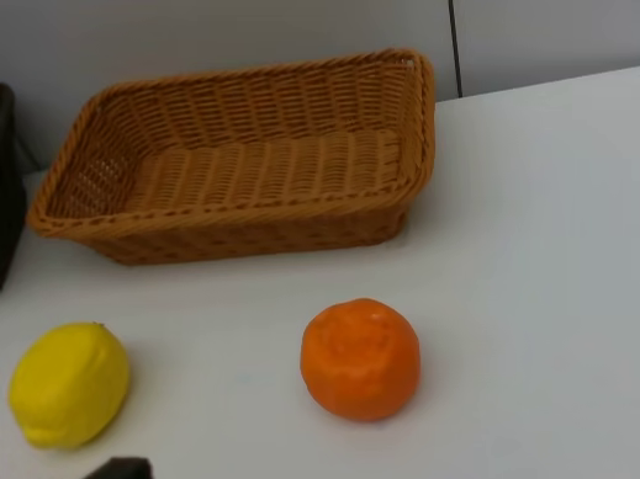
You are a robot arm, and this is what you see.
- If both sat the same distance from one lamp, which of the orange located at (360, 347) or the tan basket located at (291, 156) would cast the larger shadow? Answer in JSON.
- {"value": "the tan basket"}
- Which one would leave less free room on a small plate if set down on it, the tan basket located at (291, 156) or the orange located at (360, 347)? Answer in JSON.
- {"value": "the tan basket"}
- Which way, left or right, should the view swing so the shot moves off the orange located at (360, 347) and onto the lemon? Answer in JSON.
- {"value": "left"}
- From the middle of the image, which direction, right or left, should a sideways sweep go so that it reaches the border having never met the lemon? Answer in JSON.
- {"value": "right"}
